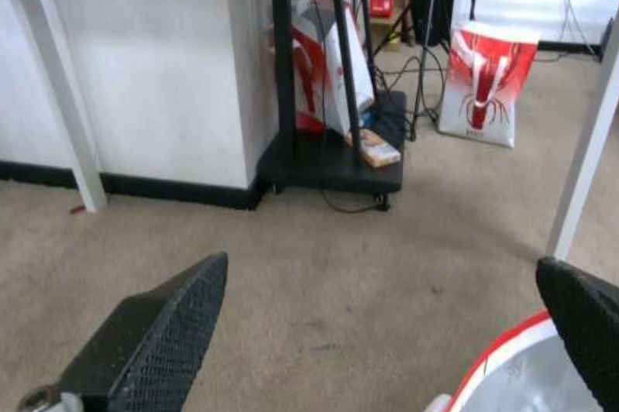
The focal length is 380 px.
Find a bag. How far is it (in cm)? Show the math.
Position in the image: (490, 58)
Opposite edges: (447, 76), (520, 89)
Size in the image = sqrt((520 - 447)^2 + (89 - 76)^2) = 74 px
Real size ≈ 25.7 cm
Depth = focal length * real size / size in the image = 380 * 25.7 / 74 = 132.0 cm
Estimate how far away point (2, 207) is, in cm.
101.5
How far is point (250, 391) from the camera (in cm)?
64.5
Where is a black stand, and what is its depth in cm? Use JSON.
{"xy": [299, 159], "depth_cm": 109.8}
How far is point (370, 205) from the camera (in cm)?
108.7
